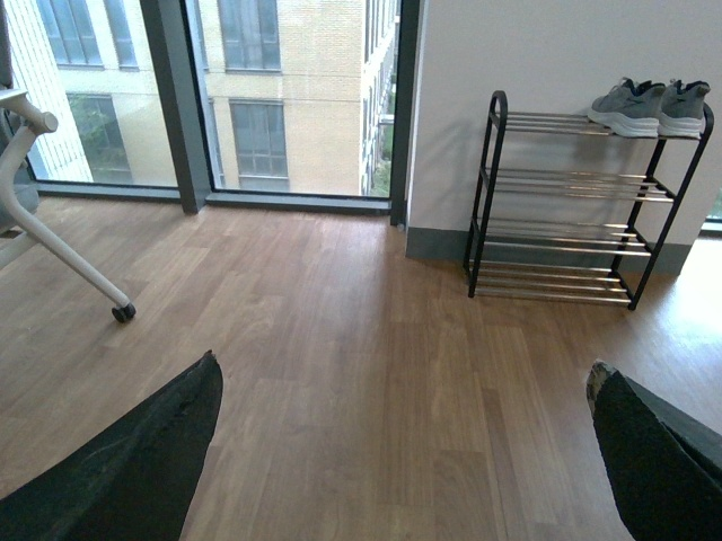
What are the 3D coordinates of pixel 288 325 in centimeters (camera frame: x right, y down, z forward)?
(-17.5, 11.7, 109.1)

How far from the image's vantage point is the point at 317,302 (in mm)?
1176

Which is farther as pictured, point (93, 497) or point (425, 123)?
point (425, 123)

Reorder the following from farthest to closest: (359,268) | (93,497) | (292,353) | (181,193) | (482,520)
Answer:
(181,193), (359,268), (292,353), (482,520), (93,497)

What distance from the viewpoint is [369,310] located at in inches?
45.13

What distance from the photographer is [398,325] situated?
3.580 feet

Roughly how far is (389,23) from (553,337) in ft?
3.58

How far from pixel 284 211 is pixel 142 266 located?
1.818 feet

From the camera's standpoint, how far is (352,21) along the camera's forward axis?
1.45 meters

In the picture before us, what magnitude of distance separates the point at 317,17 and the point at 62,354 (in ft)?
4.09

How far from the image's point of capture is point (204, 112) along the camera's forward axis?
167.6 centimetres

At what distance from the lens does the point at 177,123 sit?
61.23 inches

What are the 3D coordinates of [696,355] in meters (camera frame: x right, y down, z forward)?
(0.756, 0.177, 1.003)

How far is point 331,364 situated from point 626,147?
38.09 inches

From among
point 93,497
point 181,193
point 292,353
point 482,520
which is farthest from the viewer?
point 181,193

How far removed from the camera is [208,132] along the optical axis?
5.626 feet

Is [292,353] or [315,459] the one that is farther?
[292,353]

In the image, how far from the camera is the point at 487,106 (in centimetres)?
116.3

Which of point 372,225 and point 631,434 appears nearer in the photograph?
point 631,434

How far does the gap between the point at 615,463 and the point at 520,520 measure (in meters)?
0.71

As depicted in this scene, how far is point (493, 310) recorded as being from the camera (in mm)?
1147

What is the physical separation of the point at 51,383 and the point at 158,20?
44.15 inches

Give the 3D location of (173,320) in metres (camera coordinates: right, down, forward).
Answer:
(-0.463, 0.108, 1.109)
